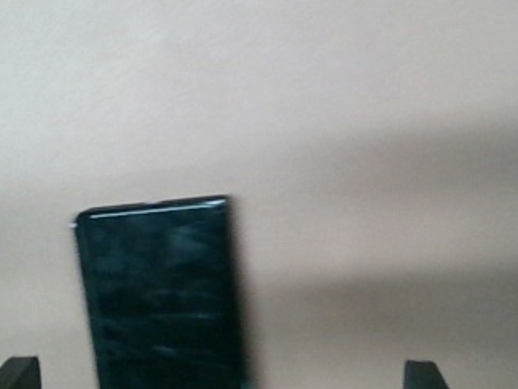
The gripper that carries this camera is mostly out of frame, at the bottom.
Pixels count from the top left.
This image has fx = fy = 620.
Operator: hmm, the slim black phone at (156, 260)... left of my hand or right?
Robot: Left
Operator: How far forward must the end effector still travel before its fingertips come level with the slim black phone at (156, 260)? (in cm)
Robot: 11.5 cm
